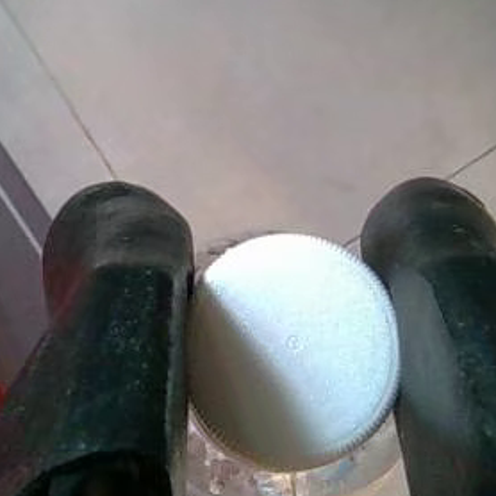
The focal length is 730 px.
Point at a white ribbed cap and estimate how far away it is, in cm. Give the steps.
Pixel: (293, 341)
Edges: (292, 234), (292, 470)
Apparent size = 470 - 234 = 236 px
True size ~ 2.7 cm
Distance from the camera = focal length * true size / apparent size = 730 * 2.7 / 236 = 8.4 cm
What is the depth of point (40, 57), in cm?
72.6
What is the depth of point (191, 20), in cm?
68.7
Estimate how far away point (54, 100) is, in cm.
72.4
